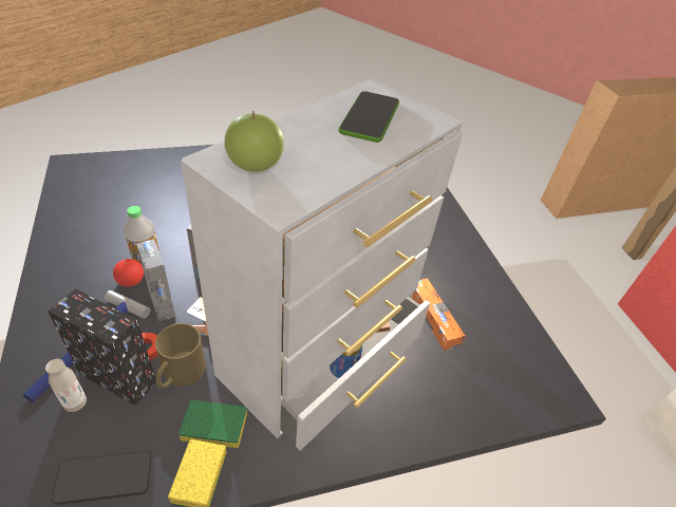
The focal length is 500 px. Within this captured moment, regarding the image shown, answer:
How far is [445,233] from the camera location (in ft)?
4.794

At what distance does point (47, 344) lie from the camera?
107.8cm

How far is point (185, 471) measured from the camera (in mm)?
881

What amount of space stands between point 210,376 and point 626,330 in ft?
6.244

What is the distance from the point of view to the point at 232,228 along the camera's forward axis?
26.45 inches

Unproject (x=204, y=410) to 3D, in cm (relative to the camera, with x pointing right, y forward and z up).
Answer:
(-26.3, 97.3, -30.8)

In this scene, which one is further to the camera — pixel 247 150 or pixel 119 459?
pixel 119 459

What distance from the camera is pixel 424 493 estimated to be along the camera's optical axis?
1597 mm

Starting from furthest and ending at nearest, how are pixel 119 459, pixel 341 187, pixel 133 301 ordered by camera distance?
pixel 133 301, pixel 119 459, pixel 341 187

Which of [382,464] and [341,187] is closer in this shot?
[341,187]

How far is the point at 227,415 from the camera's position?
0.969m

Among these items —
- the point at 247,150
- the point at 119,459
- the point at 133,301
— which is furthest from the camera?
the point at 133,301

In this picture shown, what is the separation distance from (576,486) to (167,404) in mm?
1400

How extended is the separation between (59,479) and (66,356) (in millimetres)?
253

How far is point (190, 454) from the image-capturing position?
90.3 cm

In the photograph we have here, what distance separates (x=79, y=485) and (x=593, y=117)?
247.8 cm

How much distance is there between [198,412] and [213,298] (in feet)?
0.891

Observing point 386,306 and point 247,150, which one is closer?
point 247,150

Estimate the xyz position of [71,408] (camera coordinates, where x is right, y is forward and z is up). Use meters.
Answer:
(-0.520, 0.965, -0.302)

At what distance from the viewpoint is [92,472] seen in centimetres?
88.9

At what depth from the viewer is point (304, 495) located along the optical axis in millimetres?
915

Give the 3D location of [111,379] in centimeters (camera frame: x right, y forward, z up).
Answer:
(-44.0, 96.2, -24.5)

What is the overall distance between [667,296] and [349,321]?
174.0 cm
